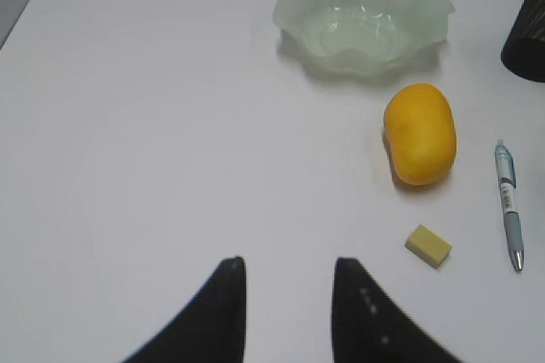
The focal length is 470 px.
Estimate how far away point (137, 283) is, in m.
0.378
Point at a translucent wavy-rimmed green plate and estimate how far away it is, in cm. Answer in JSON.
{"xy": [361, 15], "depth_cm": 63.3}
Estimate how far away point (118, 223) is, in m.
0.415
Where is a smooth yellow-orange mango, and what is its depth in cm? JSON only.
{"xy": [419, 123], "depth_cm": 43.0}
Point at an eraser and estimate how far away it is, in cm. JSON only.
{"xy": [427, 245], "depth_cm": 39.2}
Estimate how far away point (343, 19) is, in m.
0.629
